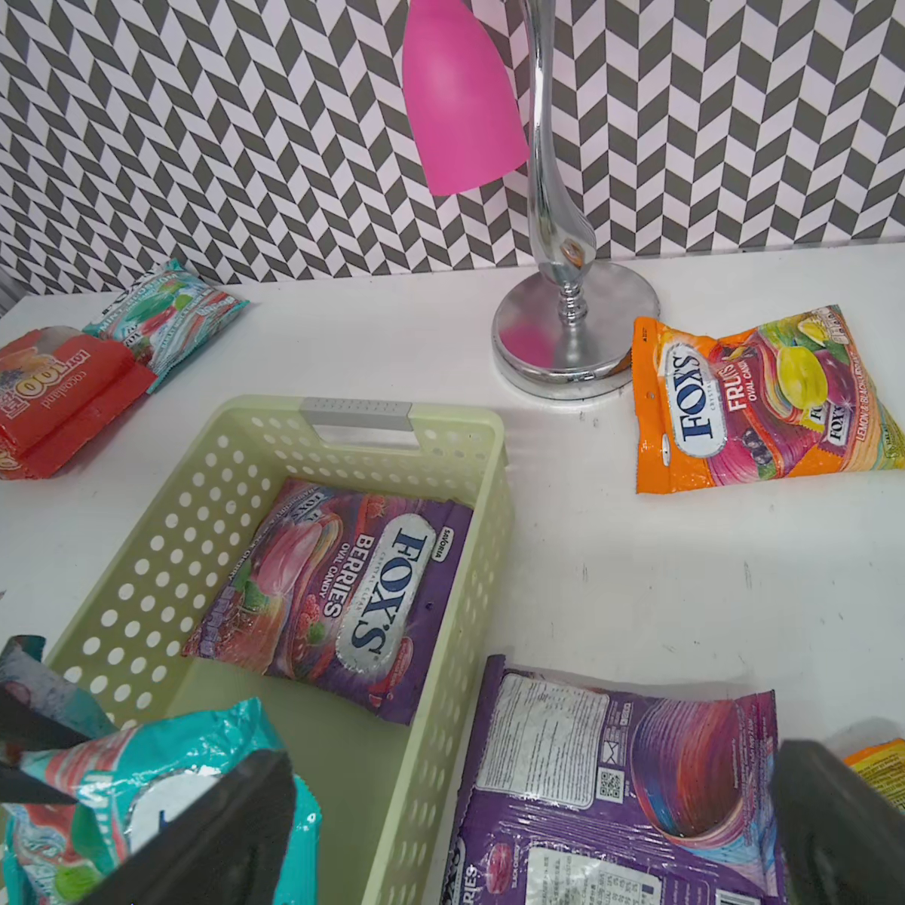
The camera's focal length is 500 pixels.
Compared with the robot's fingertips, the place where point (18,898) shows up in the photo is lower.
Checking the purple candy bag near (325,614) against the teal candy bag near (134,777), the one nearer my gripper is the teal candy bag.
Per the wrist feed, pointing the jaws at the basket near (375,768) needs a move down.
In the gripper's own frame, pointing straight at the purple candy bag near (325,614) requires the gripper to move down.
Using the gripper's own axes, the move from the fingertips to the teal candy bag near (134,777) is 5.5 inches to the left, 3.4 inches down and 2.2 inches forward.
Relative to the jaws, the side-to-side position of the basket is 3.0 inches to the left.
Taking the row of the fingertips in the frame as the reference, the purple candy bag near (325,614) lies above it.
